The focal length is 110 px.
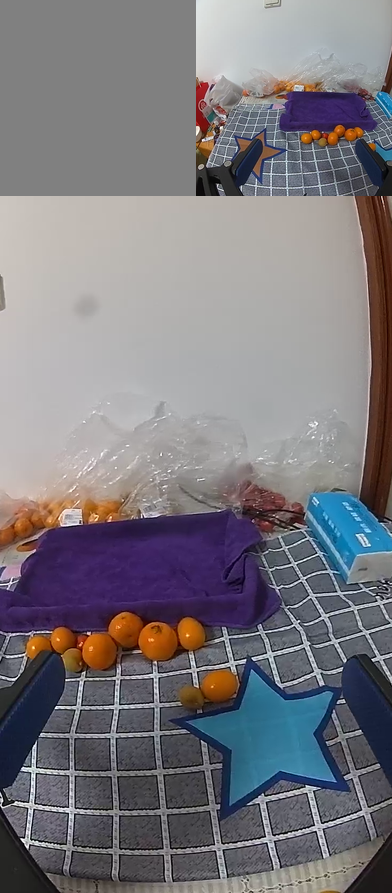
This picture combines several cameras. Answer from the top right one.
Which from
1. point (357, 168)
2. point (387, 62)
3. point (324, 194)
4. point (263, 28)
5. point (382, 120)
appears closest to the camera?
point (324, 194)

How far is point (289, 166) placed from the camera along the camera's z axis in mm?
259

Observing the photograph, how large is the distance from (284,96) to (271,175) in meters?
0.388

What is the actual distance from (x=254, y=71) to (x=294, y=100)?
22.2 cm

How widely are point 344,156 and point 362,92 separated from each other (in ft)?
1.322

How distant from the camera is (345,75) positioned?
49.8cm

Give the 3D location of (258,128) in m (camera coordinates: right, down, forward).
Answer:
(-0.134, 0.111, 0.393)

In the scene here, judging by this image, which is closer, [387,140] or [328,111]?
[387,140]

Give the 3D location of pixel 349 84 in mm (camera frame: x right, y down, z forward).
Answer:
(278, -72, 511)

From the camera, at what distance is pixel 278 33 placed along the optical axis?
52.5 cm

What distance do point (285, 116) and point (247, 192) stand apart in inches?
10.78

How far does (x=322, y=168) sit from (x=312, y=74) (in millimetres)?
455

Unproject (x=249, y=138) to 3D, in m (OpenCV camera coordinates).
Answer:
(-0.160, 0.135, 0.349)

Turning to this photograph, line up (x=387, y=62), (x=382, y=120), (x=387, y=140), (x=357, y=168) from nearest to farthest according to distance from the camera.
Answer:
(x=357, y=168)
(x=387, y=140)
(x=382, y=120)
(x=387, y=62)

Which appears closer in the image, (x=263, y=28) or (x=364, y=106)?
(x=364, y=106)

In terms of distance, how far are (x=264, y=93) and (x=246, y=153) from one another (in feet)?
1.437

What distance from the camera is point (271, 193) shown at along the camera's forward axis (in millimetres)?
197

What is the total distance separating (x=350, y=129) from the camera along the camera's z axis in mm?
326

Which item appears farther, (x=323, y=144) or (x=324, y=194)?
(x=323, y=144)

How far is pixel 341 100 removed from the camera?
0.515 m

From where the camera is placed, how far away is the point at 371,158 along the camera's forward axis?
0.062 meters

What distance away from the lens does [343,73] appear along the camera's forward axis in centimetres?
50.1

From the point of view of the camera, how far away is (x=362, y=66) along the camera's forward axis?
41.6 cm
